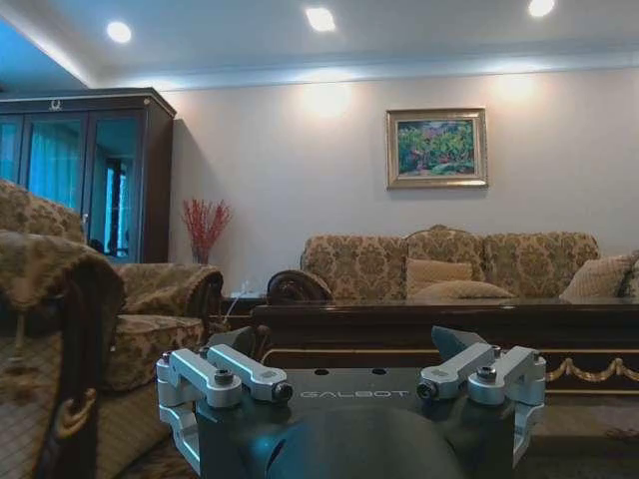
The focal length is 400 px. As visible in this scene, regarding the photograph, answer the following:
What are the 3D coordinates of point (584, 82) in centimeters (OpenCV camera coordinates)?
(211.5, -133.4, 316.5)

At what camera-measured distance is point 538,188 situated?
3076mm

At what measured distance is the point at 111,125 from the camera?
9.777 feet

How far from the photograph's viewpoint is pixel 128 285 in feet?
5.485

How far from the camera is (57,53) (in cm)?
299.3

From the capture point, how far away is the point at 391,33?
3.065m

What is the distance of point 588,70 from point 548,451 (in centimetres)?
314.7

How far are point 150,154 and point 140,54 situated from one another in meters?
0.990

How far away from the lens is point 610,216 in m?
3.003

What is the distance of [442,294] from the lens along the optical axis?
85.94 inches

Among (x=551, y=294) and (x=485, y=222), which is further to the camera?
(x=485, y=222)

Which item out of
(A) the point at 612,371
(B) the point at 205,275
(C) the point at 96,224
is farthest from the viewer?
(C) the point at 96,224

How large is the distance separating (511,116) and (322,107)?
5.043ft

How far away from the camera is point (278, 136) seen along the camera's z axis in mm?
3299

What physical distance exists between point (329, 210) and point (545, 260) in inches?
62.73

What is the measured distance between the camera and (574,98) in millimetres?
3153

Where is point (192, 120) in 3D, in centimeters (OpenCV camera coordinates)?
(-112.8, -108.8, 337.2)

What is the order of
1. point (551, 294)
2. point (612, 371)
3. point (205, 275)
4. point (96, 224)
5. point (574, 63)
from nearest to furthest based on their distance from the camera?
point (612, 371) → point (205, 275) → point (551, 294) → point (96, 224) → point (574, 63)

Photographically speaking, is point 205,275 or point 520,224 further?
point 520,224

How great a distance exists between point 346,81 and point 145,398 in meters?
2.913

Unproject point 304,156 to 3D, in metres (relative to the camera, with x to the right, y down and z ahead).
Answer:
(-0.158, -0.748, 3.259)

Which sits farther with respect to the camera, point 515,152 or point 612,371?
point 515,152

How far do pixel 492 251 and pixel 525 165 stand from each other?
874 millimetres
